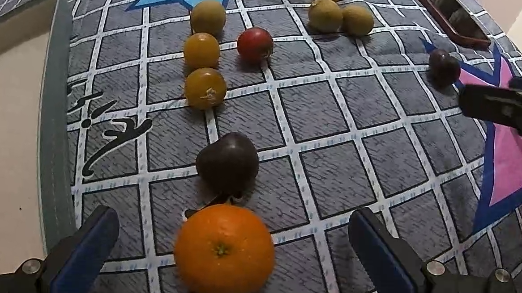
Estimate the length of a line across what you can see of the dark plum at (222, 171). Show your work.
Actual size ≈ 2.8 cm
Endpoints: (204, 183), (257, 152)
Size in pixels = √((257 − 204)² + (183 − 152)²) = 61 px
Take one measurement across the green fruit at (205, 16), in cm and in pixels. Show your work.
Actual size ≈ 2.5 cm
Endpoints: (189, 14), (226, 20)
Size in pixels = √((226 − 189)² + (20 − 14)²) = 37 px
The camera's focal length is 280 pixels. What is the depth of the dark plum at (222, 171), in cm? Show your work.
Depth = focal length × actual size / size in pixels = 280 × 2.8 / 61 = 12.9 cm
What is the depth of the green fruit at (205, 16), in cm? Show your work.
Depth = focal length × actual size / size in pixels = 280 × 2.5 / 37 = 18.9 cm
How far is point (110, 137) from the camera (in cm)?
14.5
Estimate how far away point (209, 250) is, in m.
0.087
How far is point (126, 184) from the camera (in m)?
0.131
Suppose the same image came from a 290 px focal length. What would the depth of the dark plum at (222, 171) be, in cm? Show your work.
Depth = focal length × actual size / size in pixels = 290 × 2.8 / 61 = 13.3 cm
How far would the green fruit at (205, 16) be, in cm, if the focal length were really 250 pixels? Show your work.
Depth = focal length × actual size / size in pixels = 250 × 2.5 / 37 = 16.9 cm
